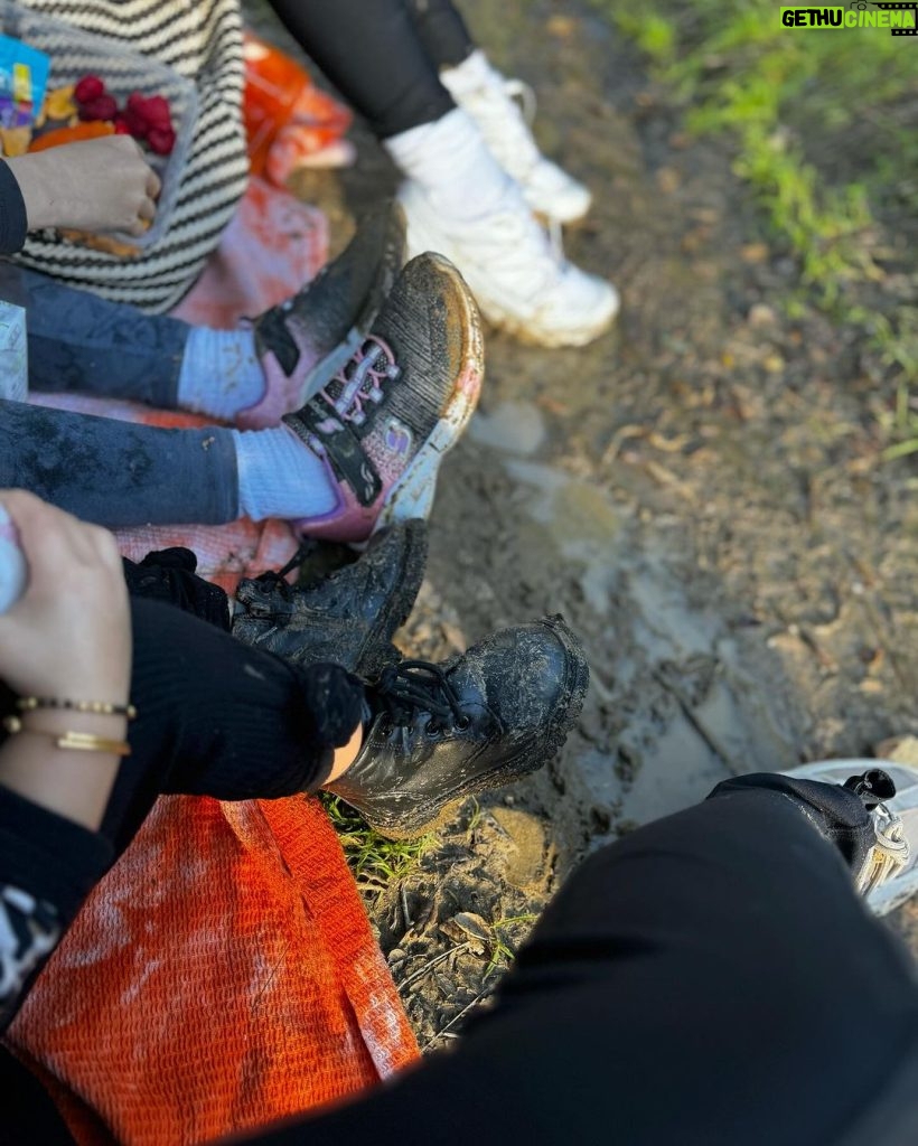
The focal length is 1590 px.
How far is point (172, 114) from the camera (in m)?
1.211
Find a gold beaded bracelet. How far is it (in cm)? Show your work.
Pixel: (77, 706)
Endpoints: (16, 702), (137, 711)
Apparent size = sqrt((137 - 16)^2 + (711 - 702)^2) = 121 px
Real size ≈ 6.1 cm
Distance = focal length * real size / apparent size = 1590 * 6.1 / 121 = 80.2 cm
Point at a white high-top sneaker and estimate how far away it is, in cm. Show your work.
Pixel: (514, 269)
Endpoints: (399, 193), (602, 330)
Apparent size = sqrt((602 - 399)^2 + (330 - 193)^2) = 245 px
Real size ≈ 21.0 cm
Distance = focal length * real size / apparent size = 1590 * 21.0 / 245 = 136.3 cm
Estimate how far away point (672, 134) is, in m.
1.663
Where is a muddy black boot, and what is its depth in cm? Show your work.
Pixel: (465, 724)
Endpoints: (347, 802), (579, 647)
Apparent size = sqrt((579 - 347)^2 + (802 - 647)^2) = 279 px
Real size ≈ 17.8 cm
Distance = focal length * real size / apparent size = 1590 * 17.8 / 279 = 101.4 cm
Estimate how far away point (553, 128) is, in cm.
162.1
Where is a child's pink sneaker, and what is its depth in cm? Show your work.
Pixel: (395, 403)
Endpoints: (338, 538), (455, 269)
Apparent size = sqrt((455 - 338)^2 + (538 - 269)^2) = 293 px
Real size ≈ 20.9 cm
Distance = focal length * real size / apparent size = 1590 * 20.9 / 293 = 113.4 cm
